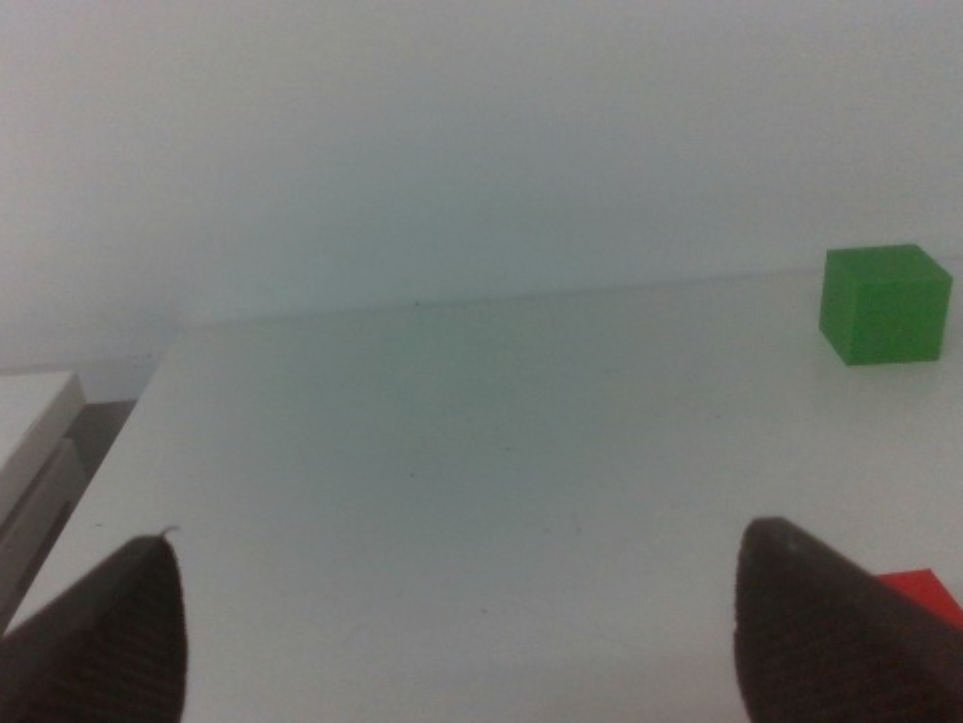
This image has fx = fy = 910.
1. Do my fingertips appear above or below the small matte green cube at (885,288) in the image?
below
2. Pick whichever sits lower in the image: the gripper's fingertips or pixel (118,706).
pixel (118,706)
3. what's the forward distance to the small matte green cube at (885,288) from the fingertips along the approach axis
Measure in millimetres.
368 mm
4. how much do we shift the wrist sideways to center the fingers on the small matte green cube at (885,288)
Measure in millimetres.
242 mm to the right
